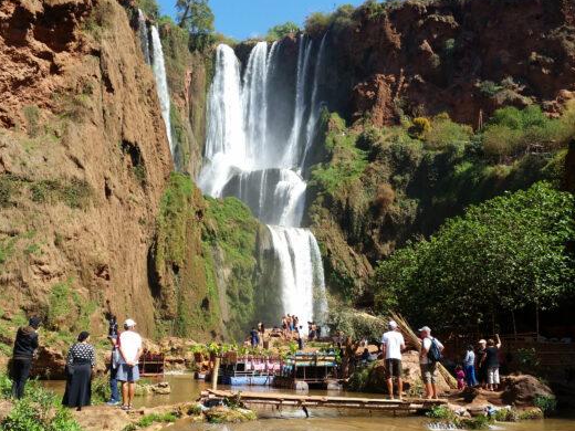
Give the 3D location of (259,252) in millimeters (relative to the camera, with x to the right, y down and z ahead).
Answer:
(-2281, 2995, 48637)

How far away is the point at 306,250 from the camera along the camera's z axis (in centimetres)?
5129

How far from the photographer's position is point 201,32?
71.9m

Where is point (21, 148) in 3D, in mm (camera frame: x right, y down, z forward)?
(-11560, -2907, 26022)

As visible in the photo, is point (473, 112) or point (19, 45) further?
point (473, 112)

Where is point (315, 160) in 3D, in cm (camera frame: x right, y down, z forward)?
(303, -589, 6513)

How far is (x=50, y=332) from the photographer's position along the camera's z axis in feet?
71.6

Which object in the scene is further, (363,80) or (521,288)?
(363,80)

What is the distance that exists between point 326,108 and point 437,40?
13.7 m

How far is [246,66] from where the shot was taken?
72839mm

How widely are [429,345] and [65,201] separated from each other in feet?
58.8

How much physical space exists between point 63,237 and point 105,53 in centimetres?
1174

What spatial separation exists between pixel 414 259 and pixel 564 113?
107 ft

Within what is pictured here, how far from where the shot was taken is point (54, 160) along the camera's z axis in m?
26.7

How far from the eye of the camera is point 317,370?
23.0 metres

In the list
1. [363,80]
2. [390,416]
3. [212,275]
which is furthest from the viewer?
[363,80]

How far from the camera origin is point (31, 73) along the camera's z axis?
28106mm

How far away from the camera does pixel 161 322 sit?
35.0m

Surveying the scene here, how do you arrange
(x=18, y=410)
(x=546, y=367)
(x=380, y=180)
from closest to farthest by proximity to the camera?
1. (x=18, y=410)
2. (x=546, y=367)
3. (x=380, y=180)

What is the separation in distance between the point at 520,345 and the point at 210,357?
11.5 meters

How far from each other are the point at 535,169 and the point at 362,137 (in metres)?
22.2

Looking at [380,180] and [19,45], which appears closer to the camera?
[19,45]

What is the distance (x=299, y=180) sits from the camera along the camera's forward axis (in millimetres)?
60700
